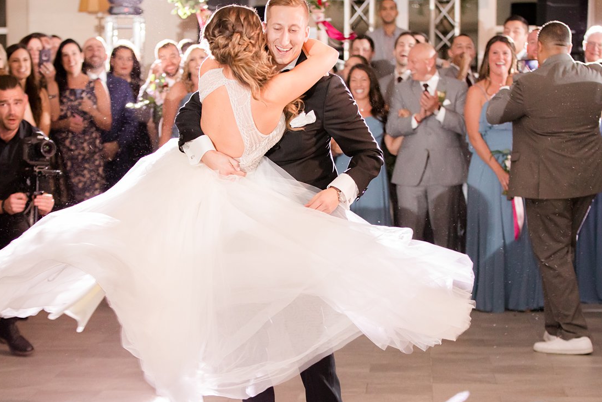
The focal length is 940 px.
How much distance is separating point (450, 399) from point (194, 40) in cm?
590

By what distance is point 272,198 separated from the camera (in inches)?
116

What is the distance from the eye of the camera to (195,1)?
8.52 meters

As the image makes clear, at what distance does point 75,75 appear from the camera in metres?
6.11

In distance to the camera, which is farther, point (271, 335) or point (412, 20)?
point (412, 20)

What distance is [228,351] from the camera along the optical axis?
2723 mm

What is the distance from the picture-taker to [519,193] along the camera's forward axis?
15.8ft

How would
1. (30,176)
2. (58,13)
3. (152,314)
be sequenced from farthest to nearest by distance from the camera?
1. (58,13)
2. (30,176)
3. (152,314)

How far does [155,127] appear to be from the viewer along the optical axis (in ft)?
20.7

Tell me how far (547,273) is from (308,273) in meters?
2.37

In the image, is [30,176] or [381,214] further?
[381,214]

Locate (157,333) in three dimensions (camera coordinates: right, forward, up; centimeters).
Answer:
(-41, 267, -38)

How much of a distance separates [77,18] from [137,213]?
8.26 meters

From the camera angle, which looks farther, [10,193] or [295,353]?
[10,193]

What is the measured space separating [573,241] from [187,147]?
269cm

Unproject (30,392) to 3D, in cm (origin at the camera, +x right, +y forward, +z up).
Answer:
(-117, 403, -83)

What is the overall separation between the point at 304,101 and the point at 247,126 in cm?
21

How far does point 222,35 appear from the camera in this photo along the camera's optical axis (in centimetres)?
283

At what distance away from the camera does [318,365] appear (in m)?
3.01

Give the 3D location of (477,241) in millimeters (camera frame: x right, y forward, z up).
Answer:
(1117, 5963, -258)

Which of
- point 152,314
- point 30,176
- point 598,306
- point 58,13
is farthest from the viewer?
point 58,13

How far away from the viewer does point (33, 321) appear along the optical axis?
5.70 metres

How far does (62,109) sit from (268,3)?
3313mm
